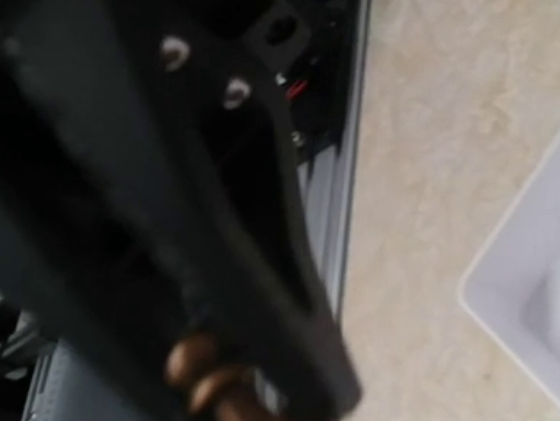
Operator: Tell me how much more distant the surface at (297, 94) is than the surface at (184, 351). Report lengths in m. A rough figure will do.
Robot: 0.45 meters.
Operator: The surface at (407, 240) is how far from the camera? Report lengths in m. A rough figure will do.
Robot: 0.40 meters.
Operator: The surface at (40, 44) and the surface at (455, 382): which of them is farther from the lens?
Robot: The surface at (455, 382).
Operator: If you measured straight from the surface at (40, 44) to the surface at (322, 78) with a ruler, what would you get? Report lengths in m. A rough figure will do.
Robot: 0.44 meters.
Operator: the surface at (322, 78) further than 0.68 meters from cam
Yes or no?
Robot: No.
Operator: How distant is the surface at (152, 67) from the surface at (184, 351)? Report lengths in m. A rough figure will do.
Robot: 0.04 meters.
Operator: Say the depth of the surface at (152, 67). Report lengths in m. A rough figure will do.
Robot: 0.11 meters.
